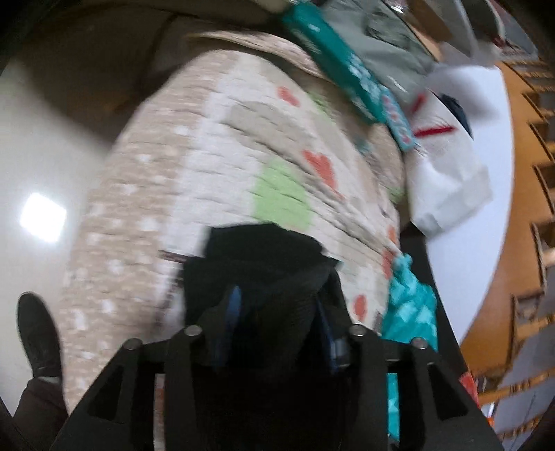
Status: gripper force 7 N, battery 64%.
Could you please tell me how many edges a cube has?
A cube has 12 edges.
What distance separates the spot at pixel column 433, row 306 from the camera?
That's 0.435 m.
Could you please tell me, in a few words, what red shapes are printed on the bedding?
Red hearts
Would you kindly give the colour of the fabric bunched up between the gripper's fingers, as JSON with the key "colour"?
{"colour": "black"}
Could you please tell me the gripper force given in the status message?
The gripper force is 7 N.
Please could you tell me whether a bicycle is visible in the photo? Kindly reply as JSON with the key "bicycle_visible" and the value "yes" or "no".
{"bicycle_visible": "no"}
